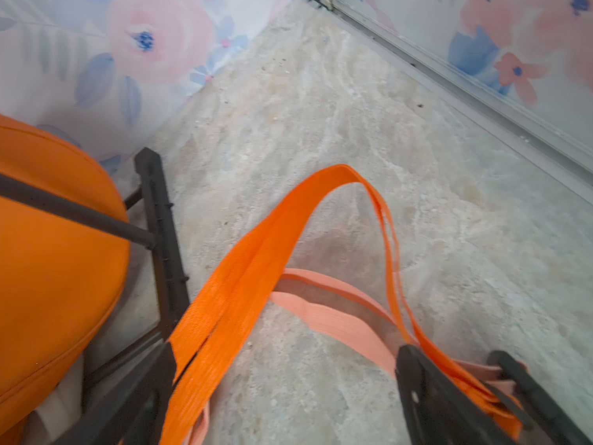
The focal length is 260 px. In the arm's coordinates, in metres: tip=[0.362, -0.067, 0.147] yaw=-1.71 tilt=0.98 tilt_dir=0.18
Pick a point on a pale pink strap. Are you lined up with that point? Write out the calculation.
Pale pink strap: at (333, 320)
Spot straight below the gripper: (361, 352)
Offset right in the picture ≈ -0.018 m
Offset up in the picture ≈ 0.020 m
Picture right, in the arm's axes = (cos(yaw), sin(yaw)) = (cos(-1.71), sin(-1.71)) = (-0.139, -0.990)
Picture up, in the arm's axes = (-sin(yaw), cos(yaw)) = (0.990, -0.139)
Move = offset right × picture right + offset up × picture up = -0.018 × (-0.139, -0.990) + 0.020 × (0.990, -0.139) = (0.022, 0.015) m
New position = tip + move = (0.362, -0.067) + (0.022, 0.015) = (0.384, -0.052) m
Length of the move = √(0.022² + 0.015²) = 0.027 m
Lined up (within 0.02 m)? 0.027 ≥ 0.02, so no
